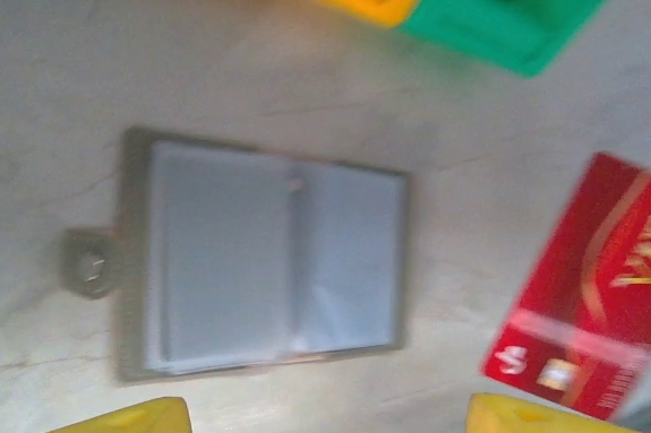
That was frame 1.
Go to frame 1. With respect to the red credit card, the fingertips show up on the left side of the frame.
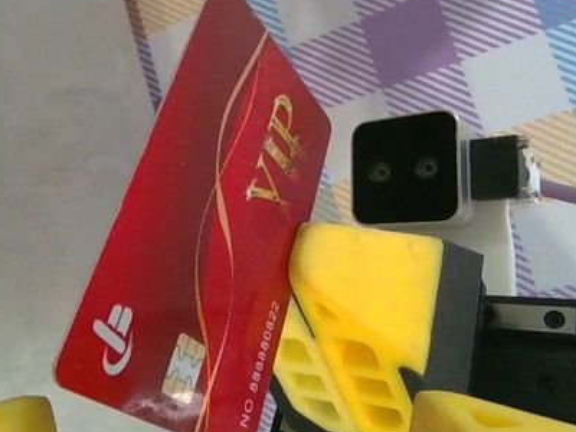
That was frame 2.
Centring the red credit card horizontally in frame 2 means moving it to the right.
